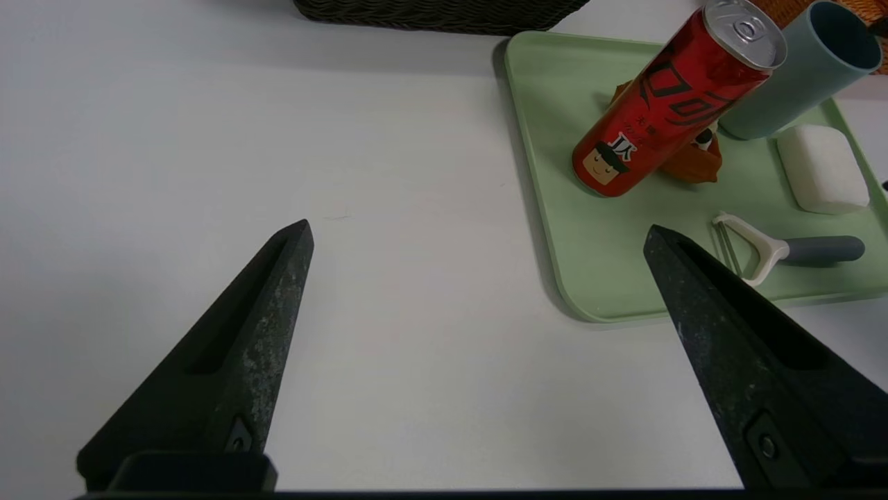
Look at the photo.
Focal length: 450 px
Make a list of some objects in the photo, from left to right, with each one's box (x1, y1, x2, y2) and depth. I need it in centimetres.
green tray: [506, 32, 888, 322], 40.2 cm
red soda can: [572, 0, 787, 197], 23.7 cm
vegetable peeler: [712, 212, 865, 287], 38.0 cm
light blue cup: [720, 0, 882, 140], 38.3 cm
white soap bar: [777, 124, 869, 214], 40.7 cm

